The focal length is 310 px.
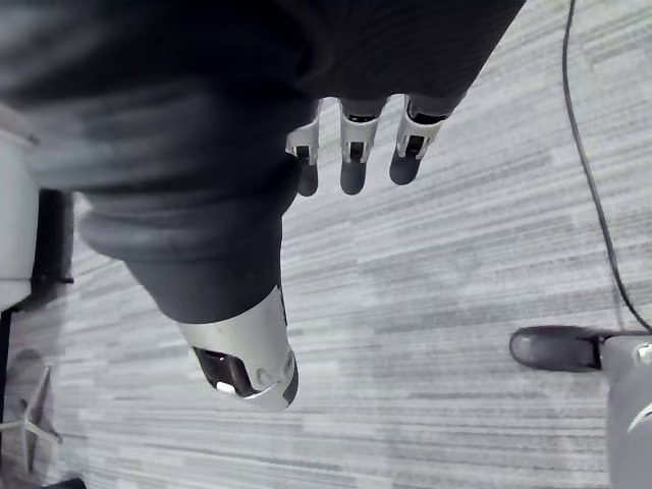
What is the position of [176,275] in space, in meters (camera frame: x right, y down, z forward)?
(-0.030, 0.004, 0.065)

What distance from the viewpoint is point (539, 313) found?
49.7cm

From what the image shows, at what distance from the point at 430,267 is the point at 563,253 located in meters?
0.20

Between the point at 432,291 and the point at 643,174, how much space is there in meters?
0.36

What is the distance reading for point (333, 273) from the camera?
2.240ft

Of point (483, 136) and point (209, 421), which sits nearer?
point (483, 136)

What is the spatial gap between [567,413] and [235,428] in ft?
2.26

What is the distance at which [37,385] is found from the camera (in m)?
1.43

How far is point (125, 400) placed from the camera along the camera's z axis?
102.4 cm

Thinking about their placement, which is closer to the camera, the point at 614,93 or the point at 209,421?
the point at 614,93

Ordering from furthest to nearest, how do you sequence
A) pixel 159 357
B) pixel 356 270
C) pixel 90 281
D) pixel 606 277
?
pixel 90 281
pixel 159 357
pixel 356 270
pixel 606 277

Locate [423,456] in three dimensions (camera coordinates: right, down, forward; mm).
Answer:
(189, 361, 547)

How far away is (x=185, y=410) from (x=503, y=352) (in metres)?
0.82

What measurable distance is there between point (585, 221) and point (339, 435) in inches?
22.99

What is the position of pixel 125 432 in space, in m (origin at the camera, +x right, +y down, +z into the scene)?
(-0.622, 0.578, 0.995)

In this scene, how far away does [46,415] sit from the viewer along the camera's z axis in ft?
4.33

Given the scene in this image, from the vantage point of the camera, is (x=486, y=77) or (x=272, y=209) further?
(x=486, y=77)

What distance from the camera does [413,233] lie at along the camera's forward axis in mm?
610

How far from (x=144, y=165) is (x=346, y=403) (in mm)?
668

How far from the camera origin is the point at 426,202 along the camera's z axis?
1.989 feet

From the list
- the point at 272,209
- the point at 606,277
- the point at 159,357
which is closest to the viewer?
the point at 272,209

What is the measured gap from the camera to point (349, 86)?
6.1 centimetres

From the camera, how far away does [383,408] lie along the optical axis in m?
0.59
